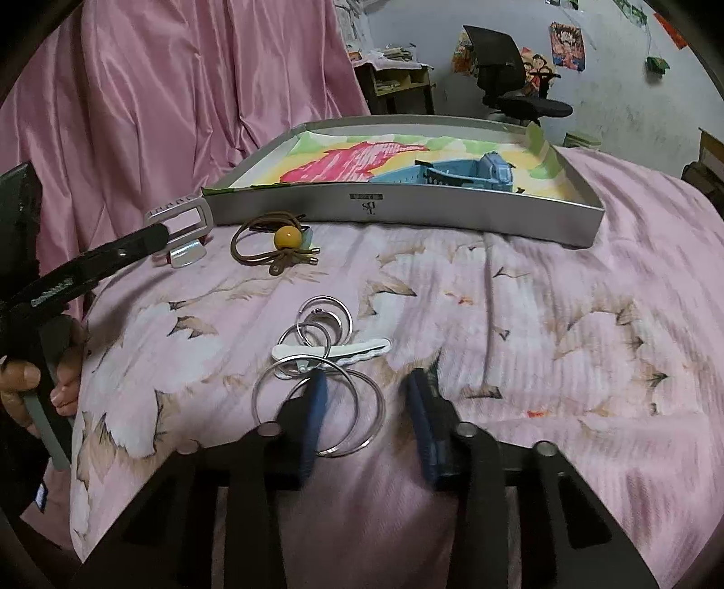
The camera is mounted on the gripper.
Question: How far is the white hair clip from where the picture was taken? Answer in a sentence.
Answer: It's about 12.1 centimeters away.

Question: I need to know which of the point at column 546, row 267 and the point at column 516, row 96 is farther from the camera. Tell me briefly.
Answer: the point at column 516, row 96

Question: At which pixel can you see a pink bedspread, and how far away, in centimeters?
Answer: column 543, row 317, 11.6 centimeters

